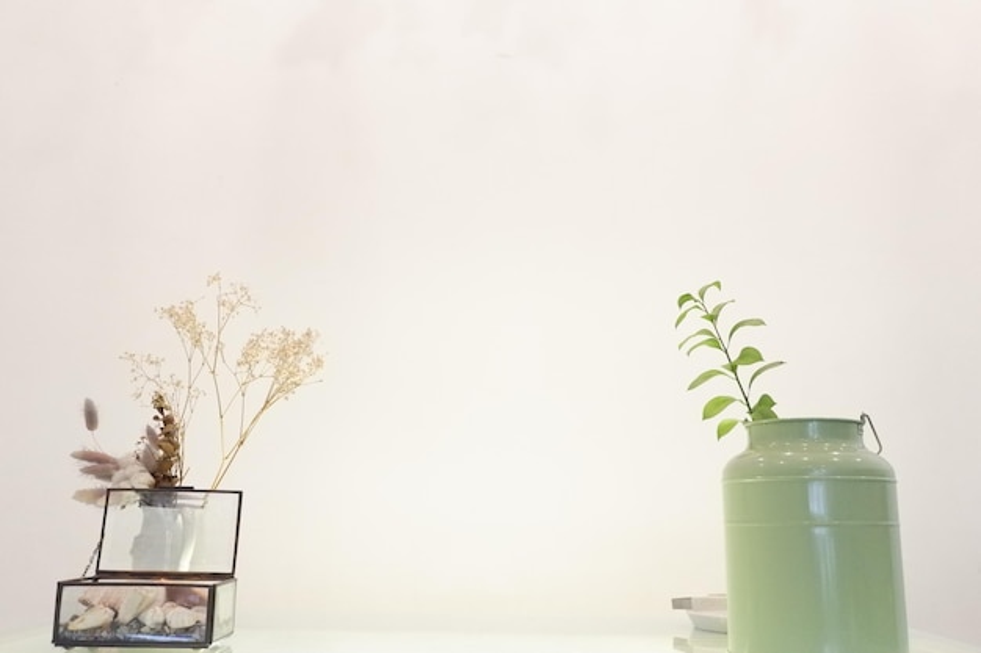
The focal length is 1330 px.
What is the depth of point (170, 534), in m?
1.243
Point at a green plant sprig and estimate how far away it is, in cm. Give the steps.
Pixel: (731, 360)
Endpoints: (698, 292), (751, 420)
Apparent span = √((751 - 698)² + (420 - 292)²) = 139 px
Actual span ≈ 12.8 cm
Depth = focal length · actual span / apparent span = 1330 · 12.8 / 139 = 122.5 cm
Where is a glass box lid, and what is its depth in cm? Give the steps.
Pixel: (170, 533)
Endpoints: (101, 537), (237, 528)
Apparent span = √((237 - 101)² + (537 - 528)²) = 136 px
Actual span ≈ 12.9 cm
Depth = focal length · actual span / apparent span = 1330 · 12.9 / 136 = 126.2 cm
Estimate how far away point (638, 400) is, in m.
1.623
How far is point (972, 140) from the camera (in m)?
1.683
